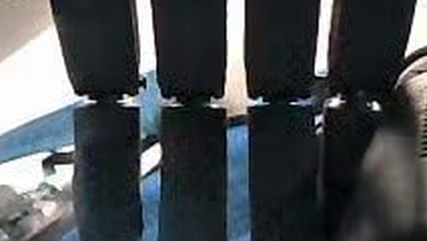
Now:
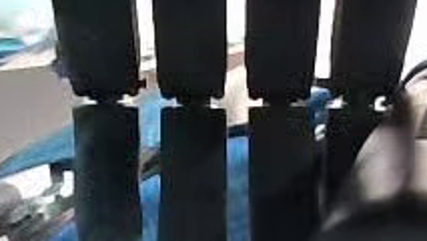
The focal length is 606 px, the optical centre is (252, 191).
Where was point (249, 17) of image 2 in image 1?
on the gripper
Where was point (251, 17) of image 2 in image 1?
on the gripper
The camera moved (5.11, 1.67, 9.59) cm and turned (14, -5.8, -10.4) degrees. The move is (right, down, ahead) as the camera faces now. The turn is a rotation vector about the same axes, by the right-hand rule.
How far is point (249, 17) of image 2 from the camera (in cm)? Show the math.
In image 1: it moves with the camera, so can't triangulate
Depth ~ 10.0 cm
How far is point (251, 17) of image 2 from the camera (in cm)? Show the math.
In image 1: it moves with the camera, so can't triangulate
Depth ~ 10.1 cm
